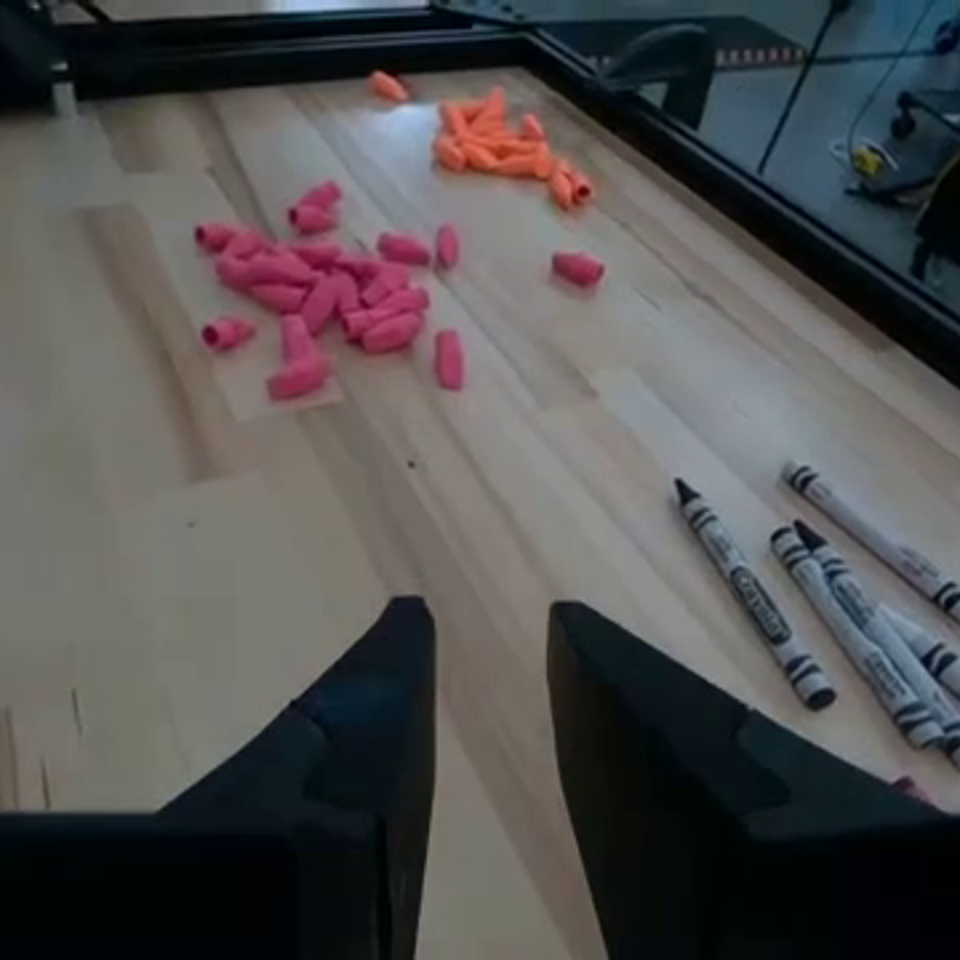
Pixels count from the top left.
Which way should the camera pan to bring the grey crayon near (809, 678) to the centre of the view, right or left?
=> right
If the wrist turned the camera toward the grey crayon, would it be turning right or left?
=> right
